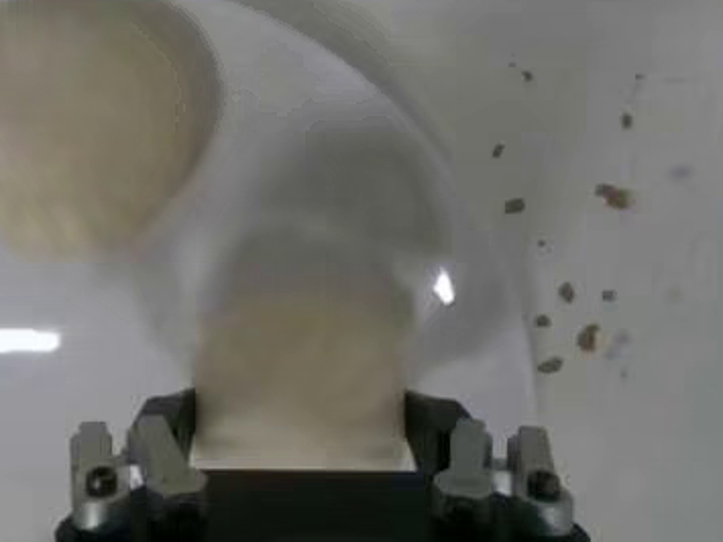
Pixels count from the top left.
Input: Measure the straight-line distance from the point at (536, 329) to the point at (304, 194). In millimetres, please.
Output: 108 millimetres
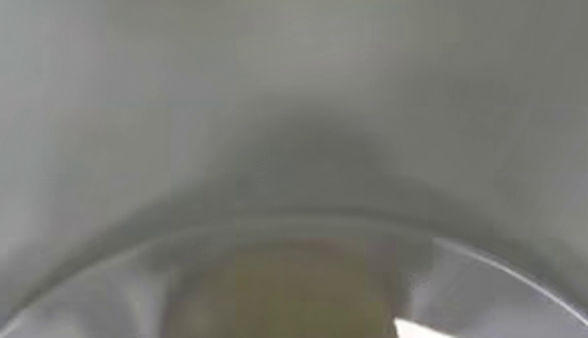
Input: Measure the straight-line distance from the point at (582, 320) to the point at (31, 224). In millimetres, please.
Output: 204 millimetres
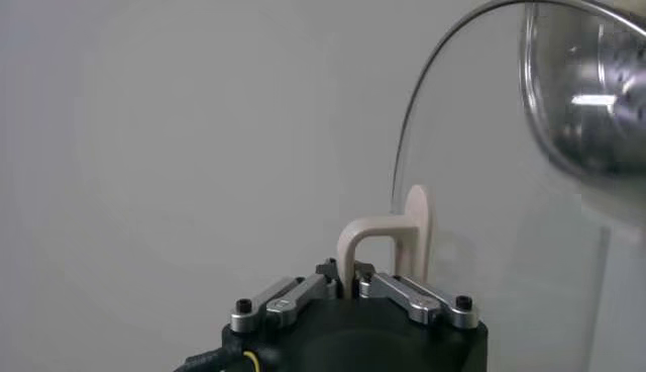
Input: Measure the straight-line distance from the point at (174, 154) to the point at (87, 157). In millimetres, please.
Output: 187 millimetres
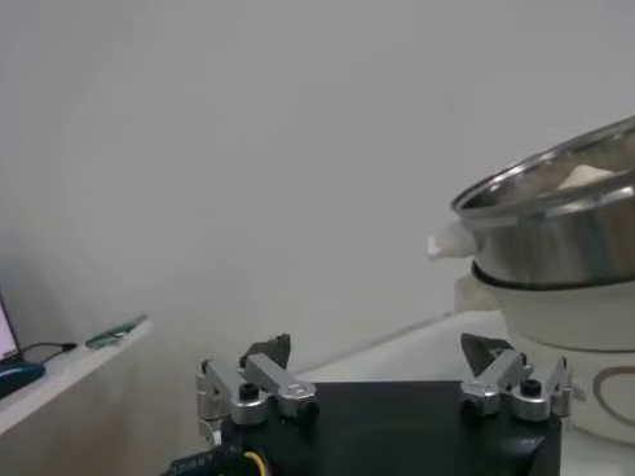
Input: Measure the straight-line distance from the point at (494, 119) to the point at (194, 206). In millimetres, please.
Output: 530 millimetres
